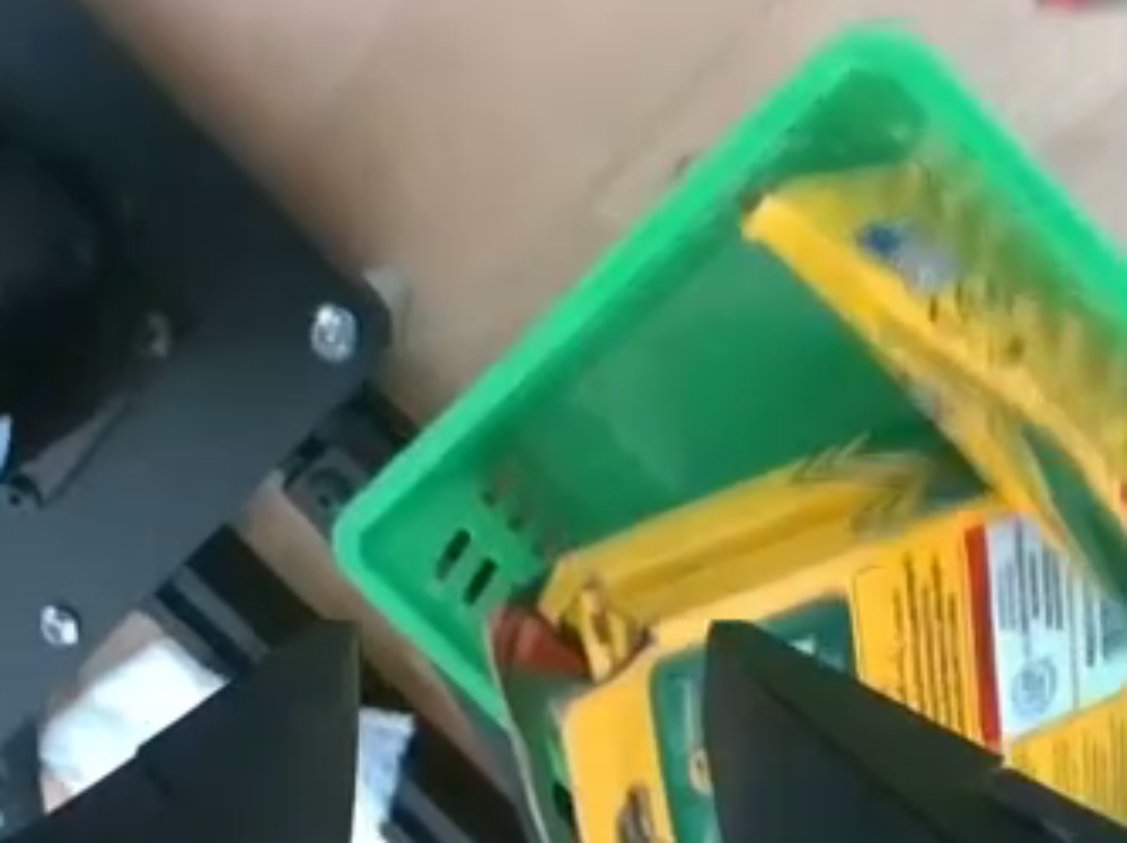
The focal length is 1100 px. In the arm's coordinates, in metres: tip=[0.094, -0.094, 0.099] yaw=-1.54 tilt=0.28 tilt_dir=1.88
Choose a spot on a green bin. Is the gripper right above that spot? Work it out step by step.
Green bin: pixel (692, 401)
Spot straight below the gripper: (641, 344)
Offset right in the picture ~ 0.011 m
Offset up in the picture ~ -0.010 m
Picture right, in the arm's axes = (cos(yaw), sin(yaw)) = (cos(-1.54), sin(-1.54)) = (0.031, -1.000)
Picture up, in the arm's axes = (-sin(yaw), cos(yaw)) = (1.000, 0.031)
Move = offset right * picture right + offset up * picture up = 0.011 * (0.031, -1.000) + (-0.010) * (1.000, 0.031) = (-0.010, -0.011) m
Goal = tip + move = (0.094, -0.094) + (-0.010, -0.011) = (0.084, -0.105) m
Distance to move = sqrt((-0.010)**2 + (-0.011)**2) = 0.015 m
Lined up (within 0.02 m)? 0.015 < 0.02, so yes
